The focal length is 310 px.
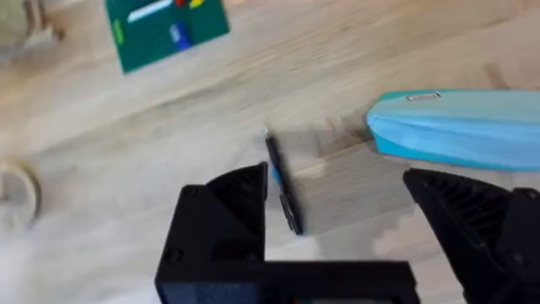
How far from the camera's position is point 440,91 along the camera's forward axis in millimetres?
323

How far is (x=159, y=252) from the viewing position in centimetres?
42.8

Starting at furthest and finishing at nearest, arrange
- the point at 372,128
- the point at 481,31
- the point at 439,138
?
the point at 481,31 > the point at 372,128 > the point at 439,138

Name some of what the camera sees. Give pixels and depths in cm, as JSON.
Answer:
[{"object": "bag", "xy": [461, 128], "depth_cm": 29.3}]

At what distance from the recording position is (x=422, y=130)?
1.015 ft

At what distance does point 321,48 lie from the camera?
1.332ft

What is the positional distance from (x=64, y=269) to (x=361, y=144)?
18.16 inches

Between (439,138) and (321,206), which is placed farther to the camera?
(321,206)

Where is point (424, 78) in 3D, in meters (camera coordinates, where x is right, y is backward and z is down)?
(0.196, -0.382, -0.096)

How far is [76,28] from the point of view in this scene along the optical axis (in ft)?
1.538

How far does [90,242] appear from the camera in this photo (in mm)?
448

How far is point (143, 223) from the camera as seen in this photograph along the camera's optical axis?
43.5 centimetres

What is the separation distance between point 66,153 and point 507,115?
1.823 feet

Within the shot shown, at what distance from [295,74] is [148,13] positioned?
235mm

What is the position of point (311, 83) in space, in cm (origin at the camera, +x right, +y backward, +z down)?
(5.8, -40.5, -9.5)

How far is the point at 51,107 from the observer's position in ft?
1.543

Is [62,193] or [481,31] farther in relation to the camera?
[62,193]

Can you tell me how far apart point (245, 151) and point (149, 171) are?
142 mm
